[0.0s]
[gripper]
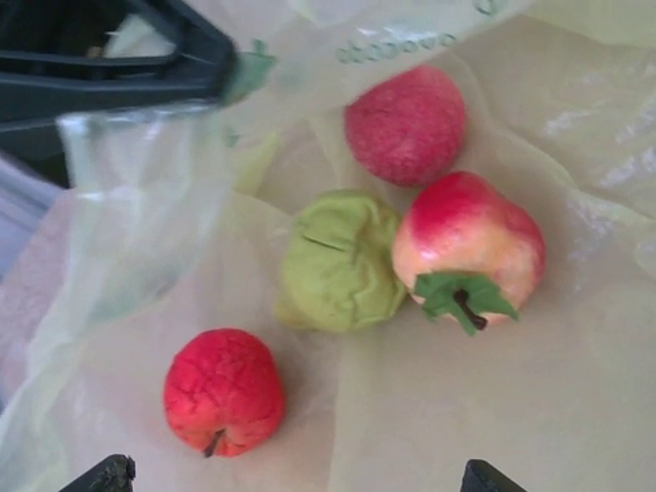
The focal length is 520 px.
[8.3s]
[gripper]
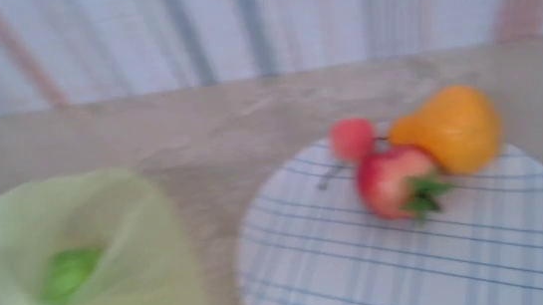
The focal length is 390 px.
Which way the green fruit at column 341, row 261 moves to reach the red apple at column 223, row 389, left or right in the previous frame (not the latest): left.
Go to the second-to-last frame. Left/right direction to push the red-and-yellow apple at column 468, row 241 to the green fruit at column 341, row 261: left.
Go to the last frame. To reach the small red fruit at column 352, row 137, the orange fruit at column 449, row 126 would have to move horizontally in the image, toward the left.
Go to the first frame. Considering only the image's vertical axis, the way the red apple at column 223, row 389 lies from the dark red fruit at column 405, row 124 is down.
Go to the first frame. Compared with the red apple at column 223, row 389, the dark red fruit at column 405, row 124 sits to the right in the photo.
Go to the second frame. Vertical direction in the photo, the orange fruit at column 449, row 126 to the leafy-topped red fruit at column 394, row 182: down.
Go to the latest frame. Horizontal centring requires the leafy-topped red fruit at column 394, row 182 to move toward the left.
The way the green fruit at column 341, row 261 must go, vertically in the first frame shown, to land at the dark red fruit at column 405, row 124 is up.
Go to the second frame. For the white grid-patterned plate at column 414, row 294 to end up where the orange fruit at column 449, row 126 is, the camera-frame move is 2.6 centimetres right, 12.1 centimetres up and 0.2 centimetres forward.
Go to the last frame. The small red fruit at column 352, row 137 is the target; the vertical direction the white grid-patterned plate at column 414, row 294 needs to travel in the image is up.
